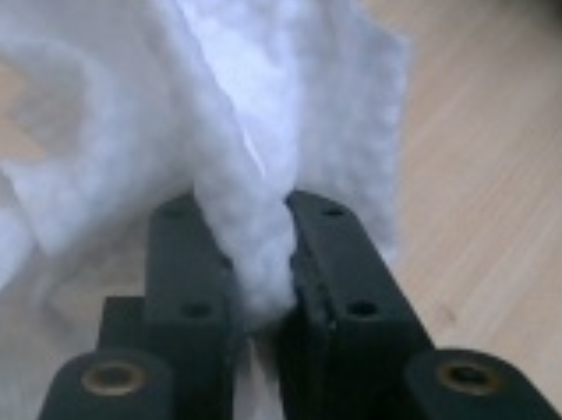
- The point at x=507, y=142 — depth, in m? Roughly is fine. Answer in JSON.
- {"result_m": 0.25}
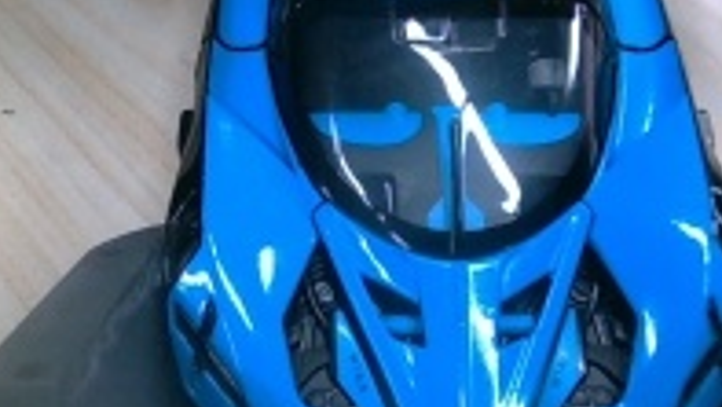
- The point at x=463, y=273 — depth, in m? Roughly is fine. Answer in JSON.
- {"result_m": 0.08}
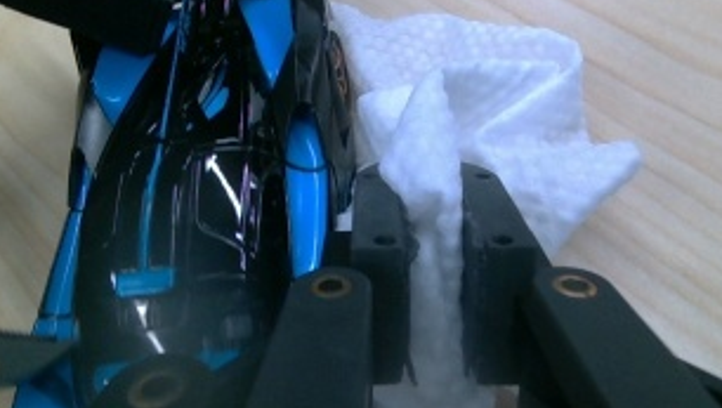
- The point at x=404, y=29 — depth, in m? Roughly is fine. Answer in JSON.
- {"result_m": 0.12}
